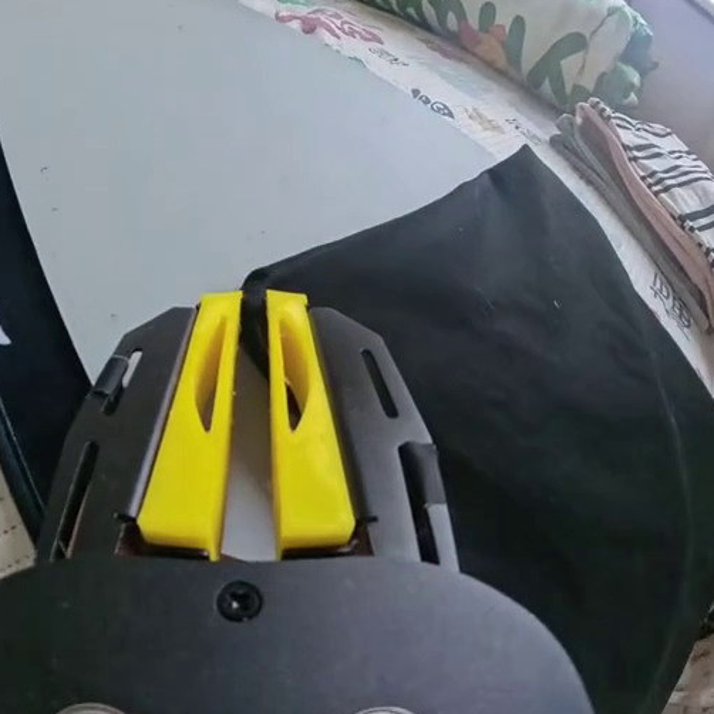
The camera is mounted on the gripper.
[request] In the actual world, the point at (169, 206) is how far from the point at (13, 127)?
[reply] ~0.263 meters
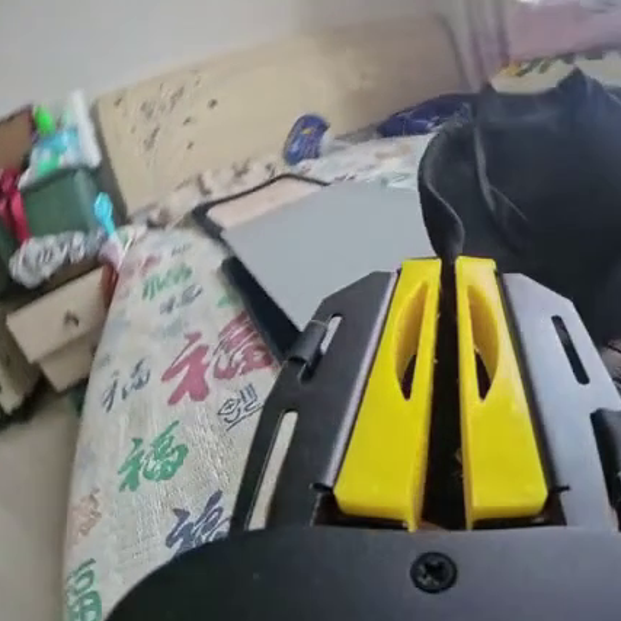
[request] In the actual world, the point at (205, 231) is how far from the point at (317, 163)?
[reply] ~0.974 meters
